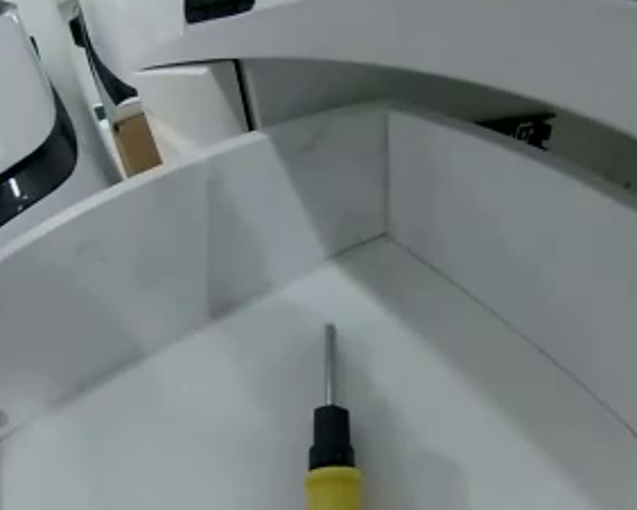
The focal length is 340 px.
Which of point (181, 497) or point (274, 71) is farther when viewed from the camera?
point (274, 71)

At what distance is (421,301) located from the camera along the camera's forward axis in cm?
15.9

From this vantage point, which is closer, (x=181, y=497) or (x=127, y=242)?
(x=181, y=497)

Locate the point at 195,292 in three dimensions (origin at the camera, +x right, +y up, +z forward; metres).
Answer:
(-0.059, -0.016, 0.159)

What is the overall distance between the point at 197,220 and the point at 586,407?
0.180 metres

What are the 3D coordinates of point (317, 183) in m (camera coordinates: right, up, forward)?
(-0.001, 0.036, 0.176)

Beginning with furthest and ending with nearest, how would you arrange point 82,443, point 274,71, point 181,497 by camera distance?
point 274,71
point 82,443
point 181,497

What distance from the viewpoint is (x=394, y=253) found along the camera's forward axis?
0.193 m

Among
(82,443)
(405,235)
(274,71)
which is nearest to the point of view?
(82,443)

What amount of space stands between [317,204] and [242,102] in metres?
0.063

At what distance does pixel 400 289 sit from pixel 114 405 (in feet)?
0.481

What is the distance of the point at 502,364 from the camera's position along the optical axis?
0.124 m

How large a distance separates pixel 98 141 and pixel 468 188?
960 mm

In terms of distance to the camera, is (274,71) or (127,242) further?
(274,71)

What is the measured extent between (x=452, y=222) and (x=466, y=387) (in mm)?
80

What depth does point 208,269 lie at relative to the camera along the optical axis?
0.160 metres

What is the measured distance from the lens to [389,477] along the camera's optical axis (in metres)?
0.093

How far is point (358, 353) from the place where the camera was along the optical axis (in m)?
0.139

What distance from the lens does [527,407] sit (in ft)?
0.348

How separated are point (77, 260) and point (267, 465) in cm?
11.1

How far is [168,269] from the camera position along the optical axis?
0.150 m

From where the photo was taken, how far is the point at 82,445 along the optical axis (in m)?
0.115

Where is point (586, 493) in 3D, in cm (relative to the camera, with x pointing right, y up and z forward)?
(9.2, -7.4, 7.5)
